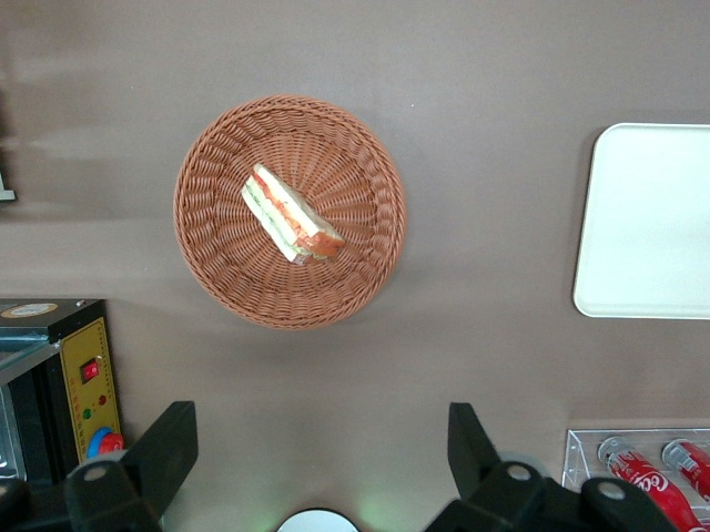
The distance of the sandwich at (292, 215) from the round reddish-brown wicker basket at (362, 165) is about 130 mm.
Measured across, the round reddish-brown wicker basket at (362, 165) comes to 290 mm.
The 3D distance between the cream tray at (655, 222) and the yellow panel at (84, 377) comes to 801 mm.
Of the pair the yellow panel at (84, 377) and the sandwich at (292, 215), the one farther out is the yellow panel.
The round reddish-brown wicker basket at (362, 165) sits 561 mm from the camera.
